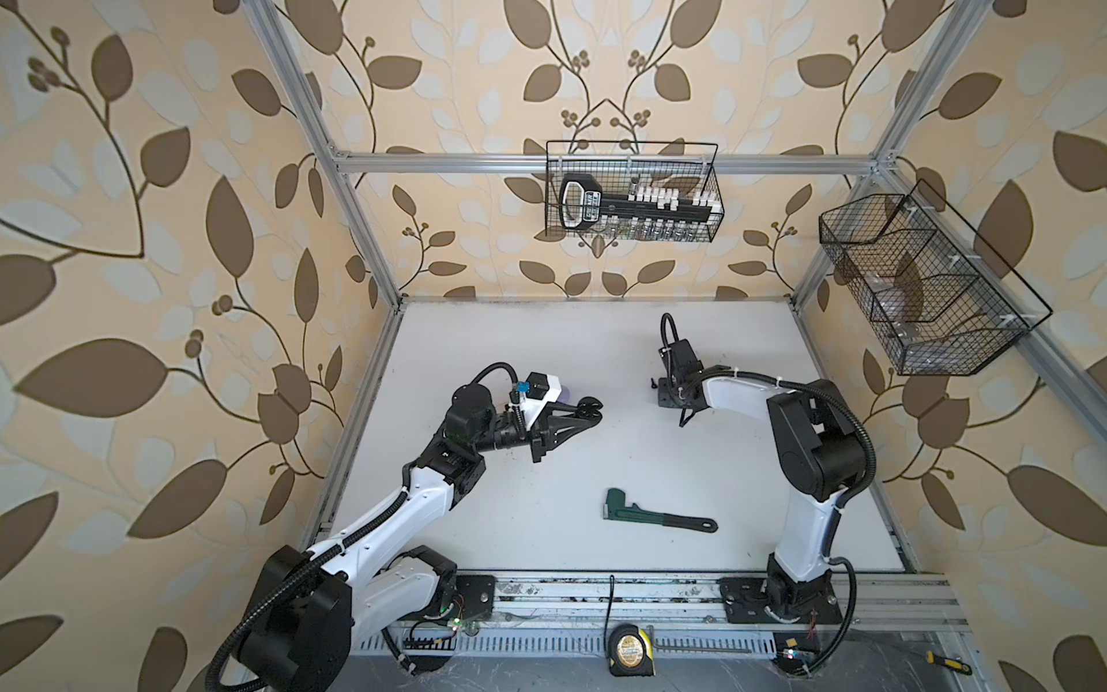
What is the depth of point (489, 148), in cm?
92.9
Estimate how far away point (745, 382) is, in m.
0.653
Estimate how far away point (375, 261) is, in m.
1.139
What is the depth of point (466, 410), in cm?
59.5
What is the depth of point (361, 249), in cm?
109.8
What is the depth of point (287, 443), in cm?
81.8
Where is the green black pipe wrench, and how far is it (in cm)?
(616, 507), 84.7 cm
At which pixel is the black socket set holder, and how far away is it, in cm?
(584, 203), 84.7 cm
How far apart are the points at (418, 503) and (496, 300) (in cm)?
77.7
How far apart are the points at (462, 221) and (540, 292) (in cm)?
30.1
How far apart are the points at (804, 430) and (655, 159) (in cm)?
64.8
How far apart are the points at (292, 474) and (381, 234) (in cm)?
60.5
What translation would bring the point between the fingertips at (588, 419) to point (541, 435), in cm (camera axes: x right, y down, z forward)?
-7.4, 1.3, -6.3
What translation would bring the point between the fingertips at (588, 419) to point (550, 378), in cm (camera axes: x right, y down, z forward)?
-5.9, -7.5, -7.6
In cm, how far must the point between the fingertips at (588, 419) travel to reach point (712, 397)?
21.4
